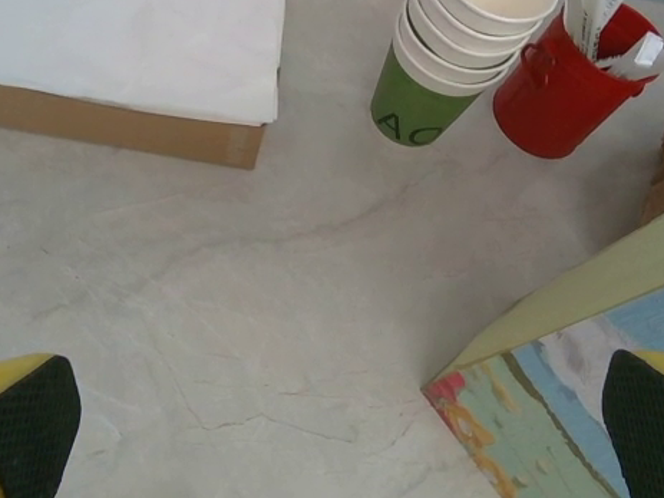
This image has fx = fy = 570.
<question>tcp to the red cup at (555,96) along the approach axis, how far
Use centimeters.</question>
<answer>36.9 centimeters</answer>
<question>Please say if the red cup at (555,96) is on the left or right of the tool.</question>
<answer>right</answer>
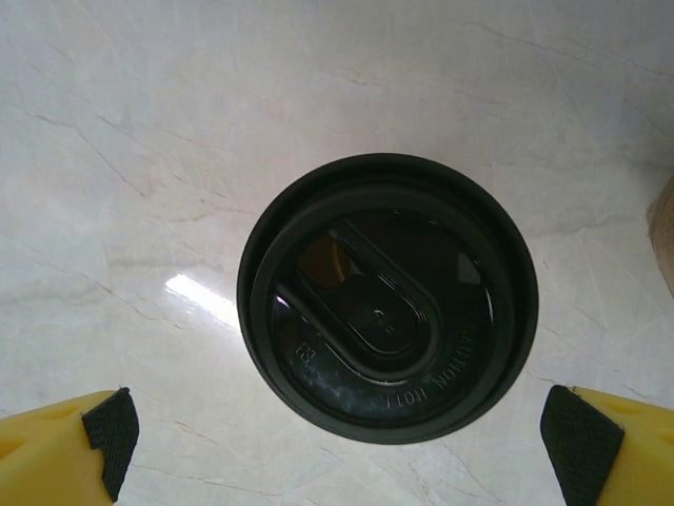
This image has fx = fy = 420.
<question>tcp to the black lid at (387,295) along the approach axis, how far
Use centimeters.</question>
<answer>2.7 centimeters</answer>
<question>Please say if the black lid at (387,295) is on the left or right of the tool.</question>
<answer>right</answer>
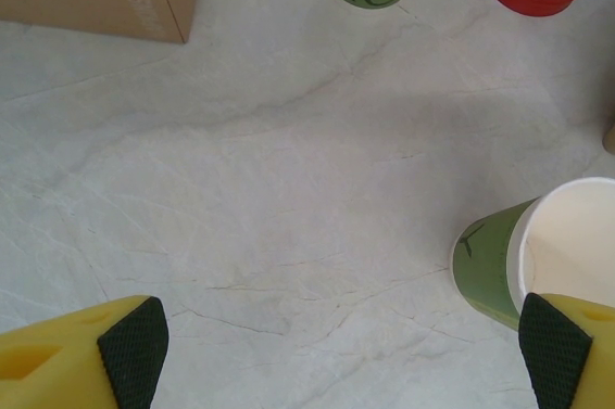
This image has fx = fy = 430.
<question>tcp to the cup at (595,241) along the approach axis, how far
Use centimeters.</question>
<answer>12.5 centimeters</answer>
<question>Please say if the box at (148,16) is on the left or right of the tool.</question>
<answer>left</answer>
